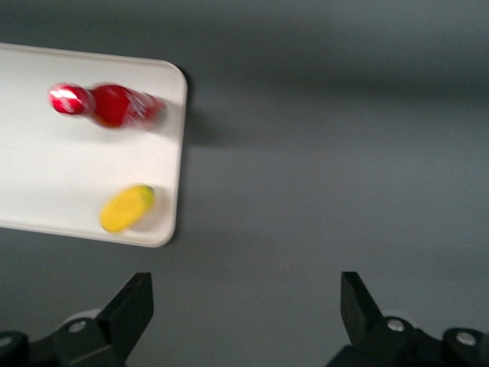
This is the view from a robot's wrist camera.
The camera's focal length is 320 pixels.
Taken left-right from the claw, the tray @ (43,167) is located 31.7 cm to the left.
The distance between the lens and the tray @ (43,167) is 47.0 cm.
